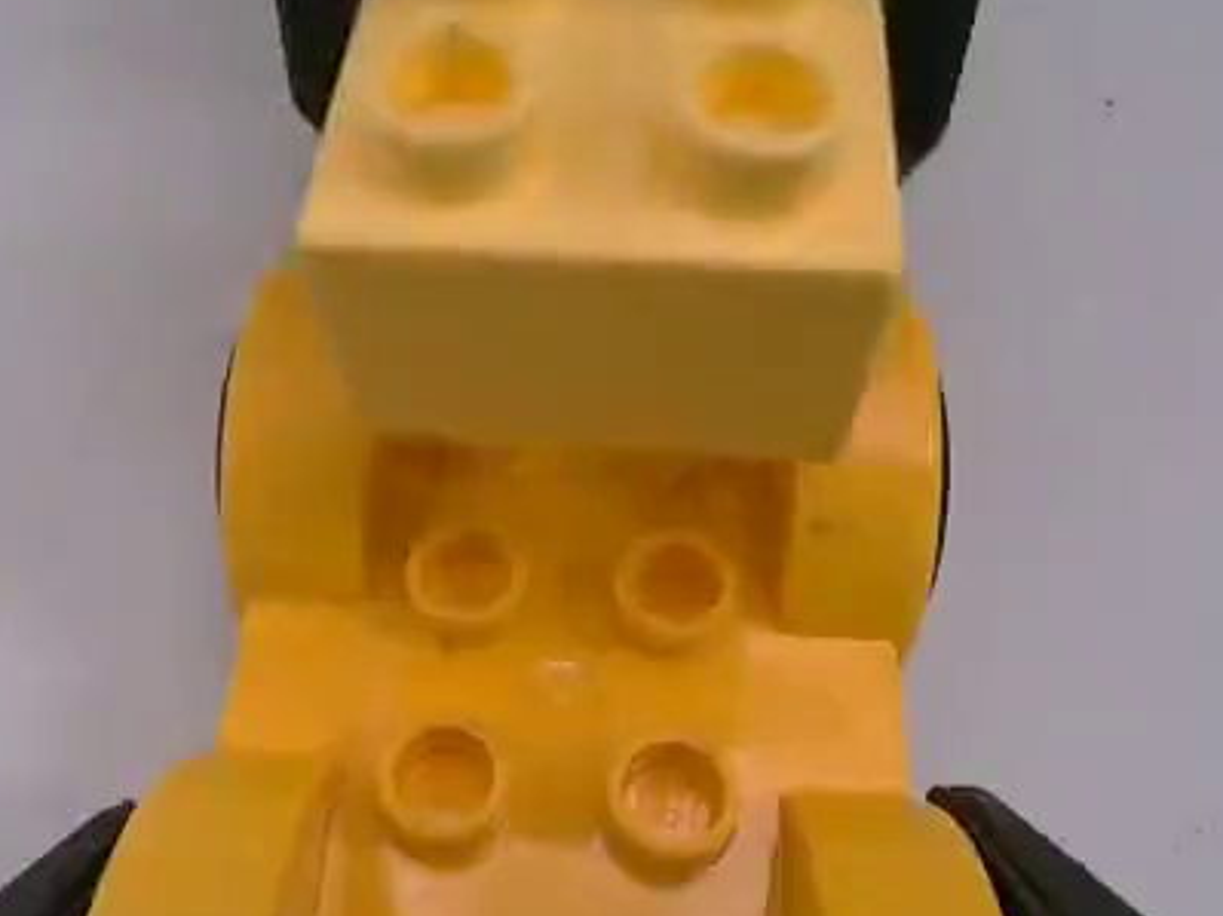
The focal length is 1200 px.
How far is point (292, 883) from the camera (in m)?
0.076
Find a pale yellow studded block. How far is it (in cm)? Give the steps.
Position in the image: (602, 225)
Edges: (319, 148), (892, 162)
Apparent span = √((892 − 319)² + (162 − 148)²) = 573 px
True span ≈ 3.2 cm
Depth = focal length × true span ÷ apparent span = 1200 × 3.2 ÷ 573 = 6.7 cm
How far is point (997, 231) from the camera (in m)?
0.152
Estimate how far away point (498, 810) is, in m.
0.084
